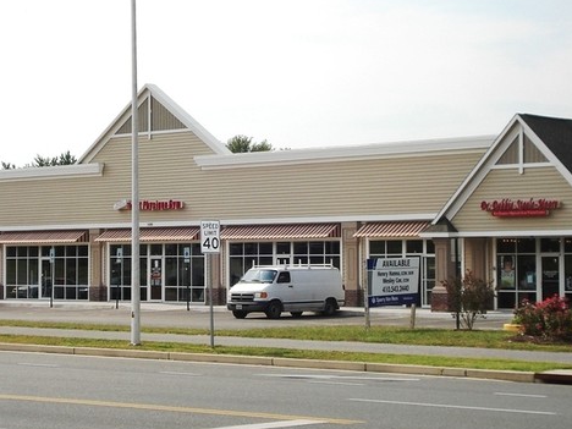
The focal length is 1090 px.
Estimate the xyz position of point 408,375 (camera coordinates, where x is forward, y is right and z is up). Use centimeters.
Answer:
(2052, 231, -303)

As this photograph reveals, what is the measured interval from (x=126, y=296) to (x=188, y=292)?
4333 millimetres

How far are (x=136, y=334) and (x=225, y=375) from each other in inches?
244

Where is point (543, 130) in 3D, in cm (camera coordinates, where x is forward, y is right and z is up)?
(3981, 938, 308)

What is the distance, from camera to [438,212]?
142ft

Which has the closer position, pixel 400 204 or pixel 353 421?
pixel 353 421

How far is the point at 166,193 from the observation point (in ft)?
168

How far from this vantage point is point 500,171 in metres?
40.0

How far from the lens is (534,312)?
2762cm

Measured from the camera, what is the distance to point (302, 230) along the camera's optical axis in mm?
46604

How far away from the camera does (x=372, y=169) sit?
45.1m

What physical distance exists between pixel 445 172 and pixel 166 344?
66.3 feet

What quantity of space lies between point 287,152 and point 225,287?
701 cm

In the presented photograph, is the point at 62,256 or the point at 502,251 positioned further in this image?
the point at 62,256

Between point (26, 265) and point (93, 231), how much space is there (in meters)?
5.33

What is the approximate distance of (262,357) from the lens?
22977 millimetres

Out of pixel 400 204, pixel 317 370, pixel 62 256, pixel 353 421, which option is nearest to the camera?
pixel 353 421

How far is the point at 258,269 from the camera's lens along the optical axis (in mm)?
41020

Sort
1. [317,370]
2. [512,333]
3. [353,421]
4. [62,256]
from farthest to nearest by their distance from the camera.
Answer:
[62,256]
[512,333]
[317,370]
[353,421]

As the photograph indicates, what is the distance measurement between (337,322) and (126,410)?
23374 mm

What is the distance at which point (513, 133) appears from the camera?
3975 cm

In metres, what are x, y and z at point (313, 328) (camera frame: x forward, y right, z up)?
(31.67, 0.80, -3.30)

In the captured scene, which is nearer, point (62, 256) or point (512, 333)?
point (512, 333)
